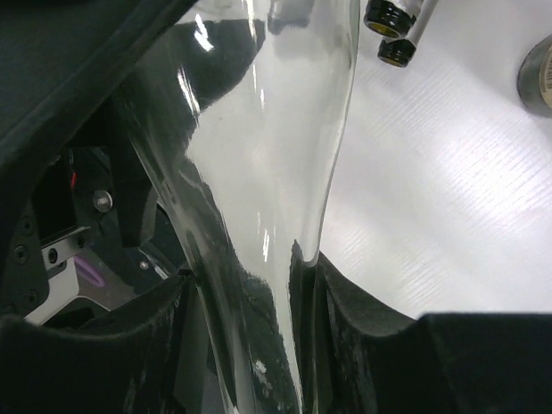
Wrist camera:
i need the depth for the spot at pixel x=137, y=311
81 mm.
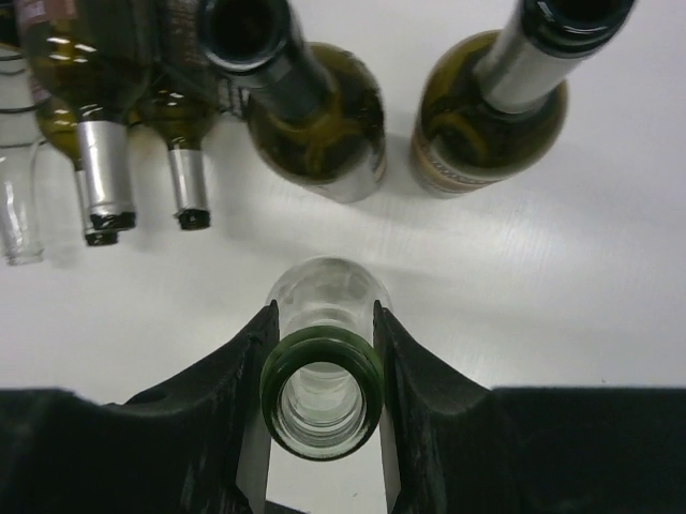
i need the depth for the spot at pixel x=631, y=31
371 mm.
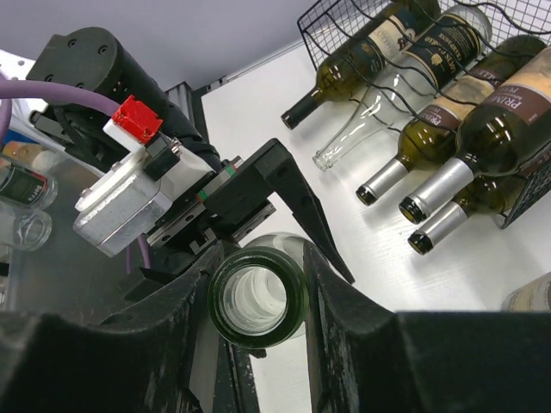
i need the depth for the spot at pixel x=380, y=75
504 mm.
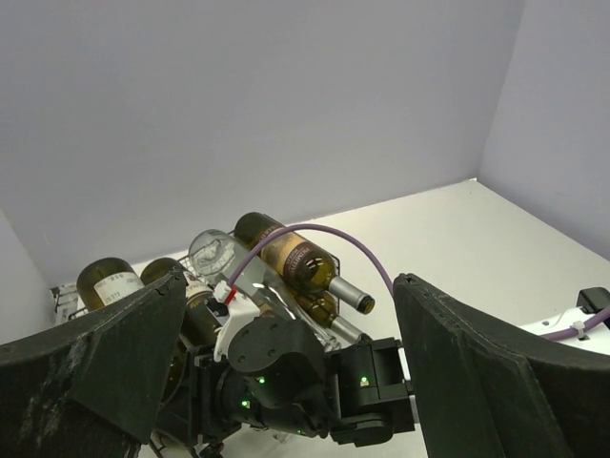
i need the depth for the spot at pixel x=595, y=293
339 mm.
